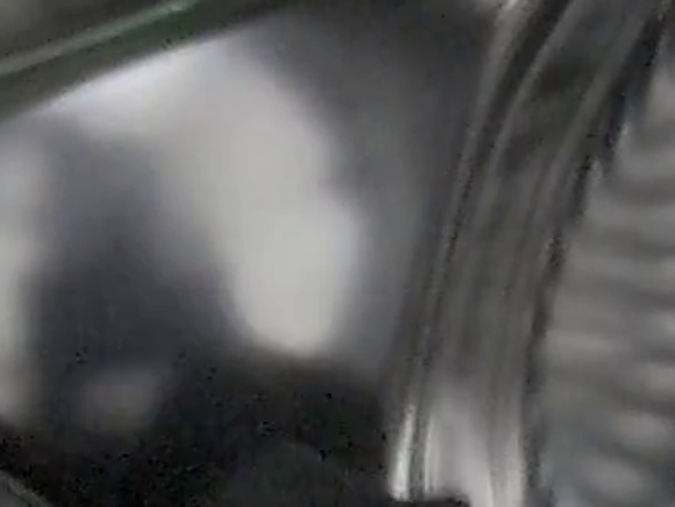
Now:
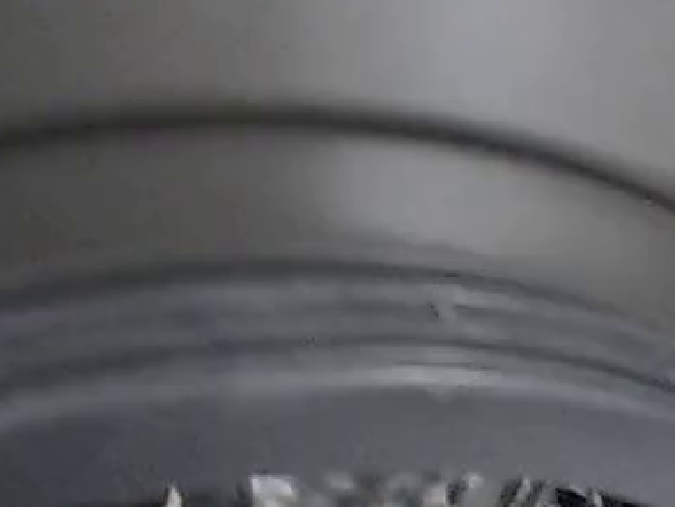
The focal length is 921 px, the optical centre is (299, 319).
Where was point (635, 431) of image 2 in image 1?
moved
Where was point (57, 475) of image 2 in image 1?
moved
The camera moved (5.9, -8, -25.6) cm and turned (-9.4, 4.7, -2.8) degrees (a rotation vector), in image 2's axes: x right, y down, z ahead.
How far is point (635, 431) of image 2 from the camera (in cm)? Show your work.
Same point in image 1: it moved, so can't triangulate
Estimated depth ~ 11.1 cm
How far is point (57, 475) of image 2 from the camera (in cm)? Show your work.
Same point in image 1: it moved, so can't triangulate
Estimated depth ~ 9.0 cm
